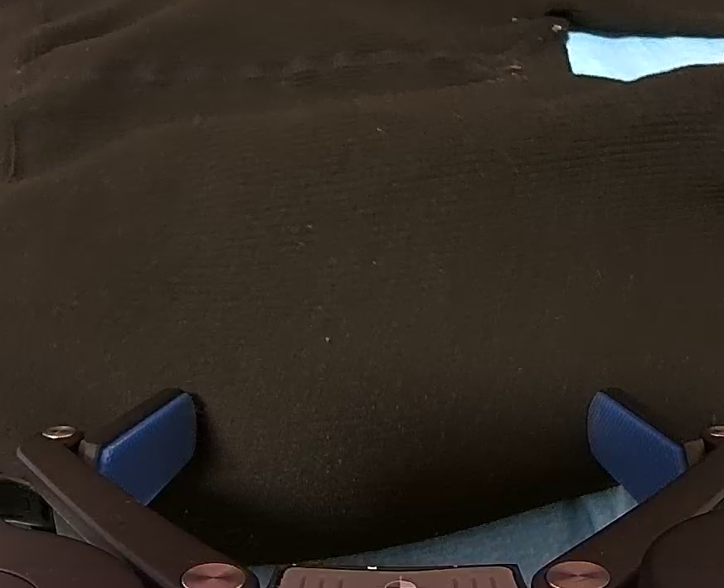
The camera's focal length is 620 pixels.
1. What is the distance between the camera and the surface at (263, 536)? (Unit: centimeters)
14
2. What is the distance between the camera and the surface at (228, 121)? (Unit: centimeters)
19
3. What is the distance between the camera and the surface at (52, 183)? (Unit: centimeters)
18
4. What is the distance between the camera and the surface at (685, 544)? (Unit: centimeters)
6
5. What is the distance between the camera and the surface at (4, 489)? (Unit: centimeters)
8
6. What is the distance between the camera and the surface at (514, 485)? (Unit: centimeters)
14
